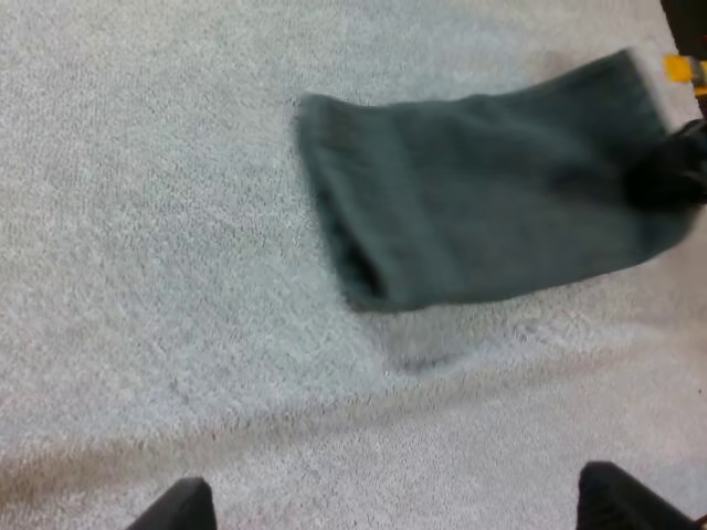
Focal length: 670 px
I need to know: is point column 25, row 96 over 0.66m from the camera? Write 1 for yes and 0 for no.
=> 0
Which object, point column 635, row 71 or point column 390, row 495, has more distance to the camera?
=> Point column 635, row 71.
Depth to point column 479, row 331, please.
=> 0.413m.
I'd like the distance from the camera to point column 310, row 211.
=> 0.369m.
What distance is point column 379, row 210 from the camera at?
=> 0.389m.
Tell me how far into the scene point column 29, row 342 sits, measured from the camera.
=> 0.278m.
how far is point column 25, row 96 from point column 29, row 342 in real life
=> 0.110m.
